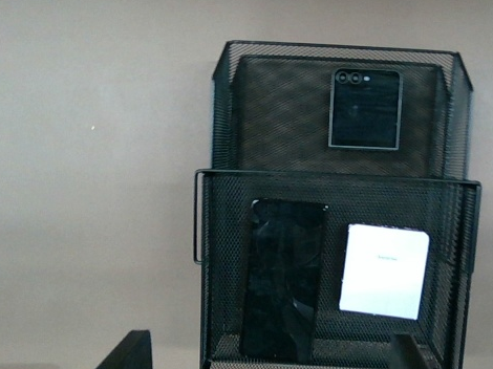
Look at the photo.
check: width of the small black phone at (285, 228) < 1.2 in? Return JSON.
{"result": false}
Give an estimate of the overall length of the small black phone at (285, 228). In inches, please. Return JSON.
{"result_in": 6.2}
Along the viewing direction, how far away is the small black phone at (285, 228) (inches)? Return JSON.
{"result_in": 15.0}
